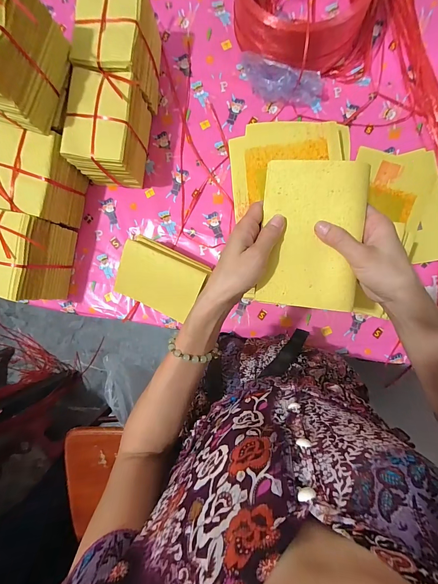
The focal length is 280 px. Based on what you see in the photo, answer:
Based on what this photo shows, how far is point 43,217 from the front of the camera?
53.7cm

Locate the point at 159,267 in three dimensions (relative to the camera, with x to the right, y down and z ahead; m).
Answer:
(-0.111, -0.046, 0.517)

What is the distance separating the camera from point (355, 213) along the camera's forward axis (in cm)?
30.3

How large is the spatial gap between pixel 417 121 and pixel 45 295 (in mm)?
873

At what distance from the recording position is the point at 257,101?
624 mm

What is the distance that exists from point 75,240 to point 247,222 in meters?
0.491

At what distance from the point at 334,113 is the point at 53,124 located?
0.571 m

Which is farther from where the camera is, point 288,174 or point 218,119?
point 218,119

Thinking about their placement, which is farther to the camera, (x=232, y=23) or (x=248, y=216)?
(x=232, y=23)

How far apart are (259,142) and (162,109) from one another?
1.140 feet

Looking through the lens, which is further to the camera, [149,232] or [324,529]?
[149,232]

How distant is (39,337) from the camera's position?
146.2cm

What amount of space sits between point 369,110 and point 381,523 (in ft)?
2.372

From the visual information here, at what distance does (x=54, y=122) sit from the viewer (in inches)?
20.20

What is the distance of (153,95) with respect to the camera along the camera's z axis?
23.82 inches

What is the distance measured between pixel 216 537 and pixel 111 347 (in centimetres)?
136.6

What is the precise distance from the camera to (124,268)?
529 millimetres

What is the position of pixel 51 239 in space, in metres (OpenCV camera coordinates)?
(-0.347, -0.109, 0.577)

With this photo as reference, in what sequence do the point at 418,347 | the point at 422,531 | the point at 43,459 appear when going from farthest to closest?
the point at 43,459 → the point at 418,347 → the point at 422,531

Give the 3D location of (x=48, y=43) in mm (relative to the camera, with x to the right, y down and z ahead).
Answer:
(-276, -404, 453)

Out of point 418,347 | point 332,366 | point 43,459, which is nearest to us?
point 418,347

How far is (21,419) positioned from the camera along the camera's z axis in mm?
1234

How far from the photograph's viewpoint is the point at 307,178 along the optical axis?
0.308 m
